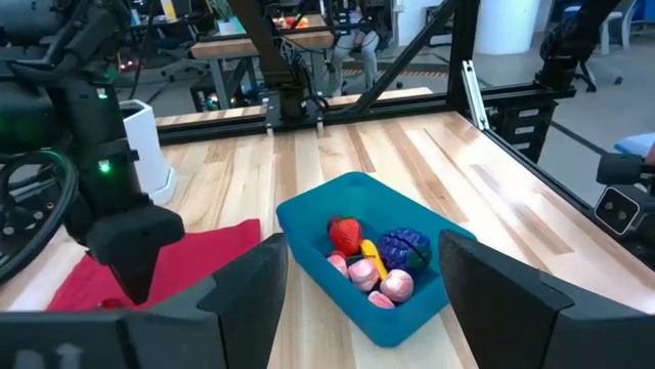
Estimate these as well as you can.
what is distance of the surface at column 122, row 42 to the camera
Approx. 26.9 centimeters

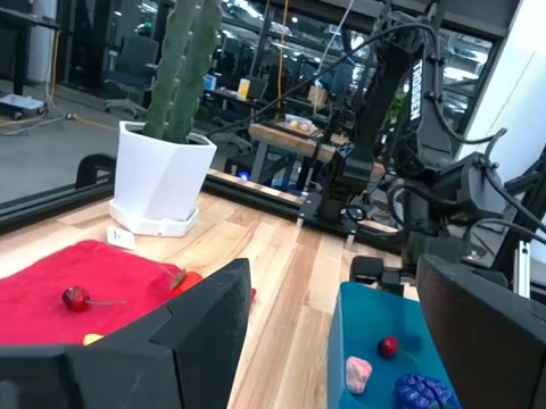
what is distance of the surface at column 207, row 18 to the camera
Approx. 50.6 centimeters

